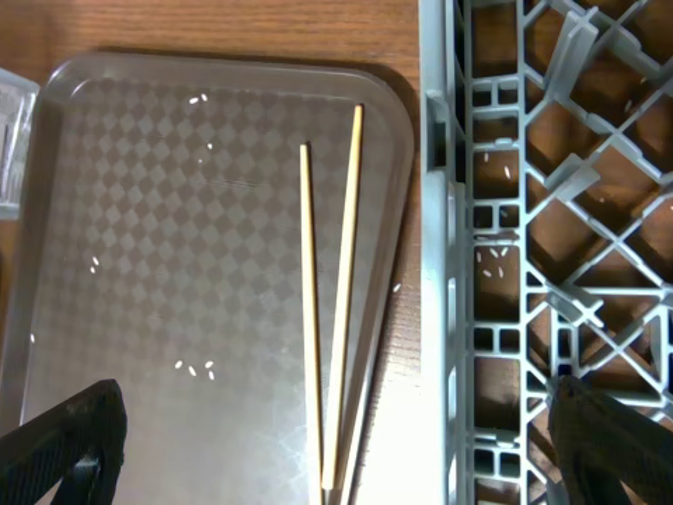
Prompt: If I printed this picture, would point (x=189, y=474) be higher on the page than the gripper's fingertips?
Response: No.

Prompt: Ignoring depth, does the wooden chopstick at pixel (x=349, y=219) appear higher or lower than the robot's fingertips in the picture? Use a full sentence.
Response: In the picture, the wooden chopstick at pixel (x=349, y=219) appears higher than the robot's fingertips.

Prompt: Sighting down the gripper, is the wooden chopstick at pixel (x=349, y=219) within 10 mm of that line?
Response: No.

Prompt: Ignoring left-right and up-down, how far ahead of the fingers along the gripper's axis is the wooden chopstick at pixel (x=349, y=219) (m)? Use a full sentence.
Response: To be level with the wooden chopstick at pixel (x=349, y=219), the gripper must still advance 0.193 m.

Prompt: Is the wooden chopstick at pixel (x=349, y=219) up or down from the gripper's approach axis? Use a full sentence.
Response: In gripper coordinates, the vertical direction toward the wooden chopstick at pixel (x=349, y=219) is down.

